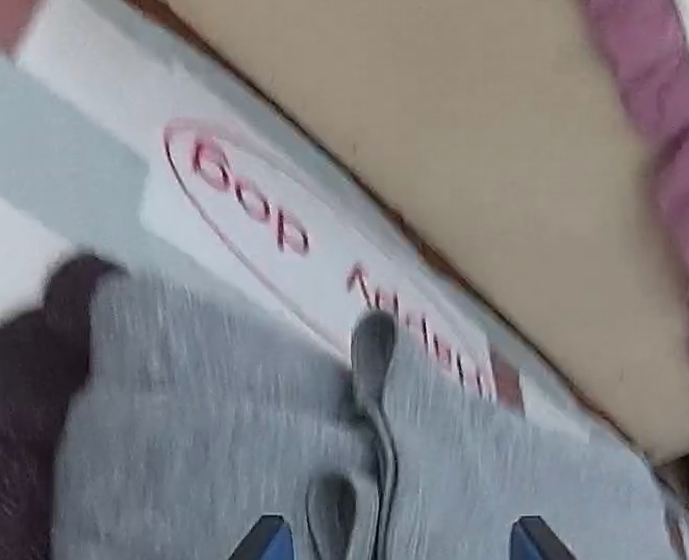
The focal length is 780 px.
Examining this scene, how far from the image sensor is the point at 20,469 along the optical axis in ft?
0.615

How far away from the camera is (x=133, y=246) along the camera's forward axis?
262mm

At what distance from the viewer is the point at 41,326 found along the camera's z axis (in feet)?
0.704

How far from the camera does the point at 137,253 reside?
0.263 meters

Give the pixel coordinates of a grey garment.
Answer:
(197, 440)

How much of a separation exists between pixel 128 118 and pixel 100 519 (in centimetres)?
16.5

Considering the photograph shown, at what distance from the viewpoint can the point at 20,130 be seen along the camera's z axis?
0.792ft

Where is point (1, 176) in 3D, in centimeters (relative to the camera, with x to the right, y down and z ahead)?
(-10.8, -3.5, 22.7)

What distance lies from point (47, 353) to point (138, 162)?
97 millimetres

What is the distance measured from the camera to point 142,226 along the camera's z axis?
271mm

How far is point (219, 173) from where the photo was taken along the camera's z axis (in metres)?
0.325

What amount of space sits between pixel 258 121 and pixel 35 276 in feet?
0.576

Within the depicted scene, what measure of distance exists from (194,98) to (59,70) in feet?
0.250

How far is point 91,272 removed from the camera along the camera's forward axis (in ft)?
0.789

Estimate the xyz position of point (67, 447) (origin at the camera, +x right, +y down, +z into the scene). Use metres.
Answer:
(-0.076, 0.043, 0.198)
